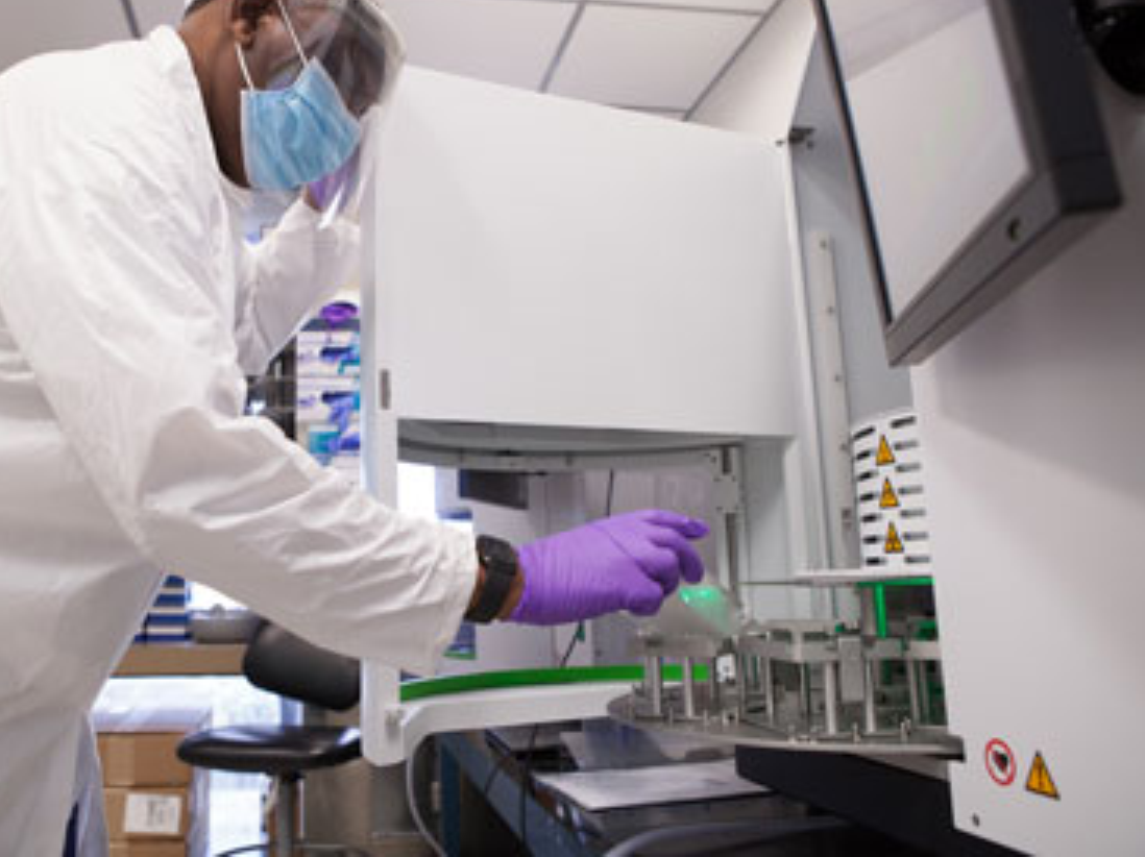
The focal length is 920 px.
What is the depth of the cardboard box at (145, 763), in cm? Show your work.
Endpoints: (101, 770), (192, 769)
Physical size ≈ 23.3 cm
Apparent size = sqrt((192 - 101)^2 + (770 - 769)^2) = 91 px
Depth = focal length * physical size / apparent size = 920 * 23.3 / 91 = 235.6 cm
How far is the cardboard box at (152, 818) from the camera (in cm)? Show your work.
Endpoints: (107, 815), (189, 814)
Physical size ≈ 20.9 cm
Apparent size = sqrt((189 - 107)^2 + (815 - 814)^2) = 82 px
Depth = focal length * physical size / apparent size = 920 * 20.9 / 82 = 234.5 cm
